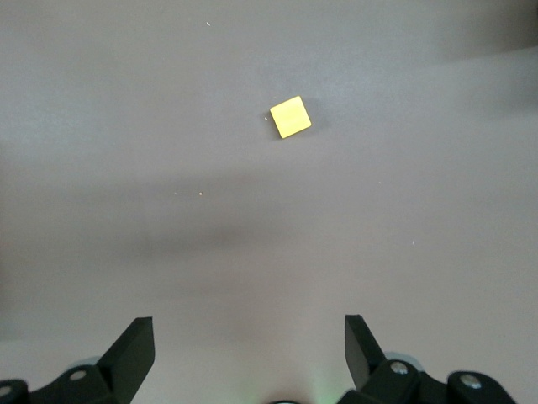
With depth held fixed, what translation aligns the gripper with the block seen at 290,115 in cm? Right: 4.4 cm, up: 15.3 cm.
What depth does the camera see the block seen at 290,115 at in cm? 49.5 cm.
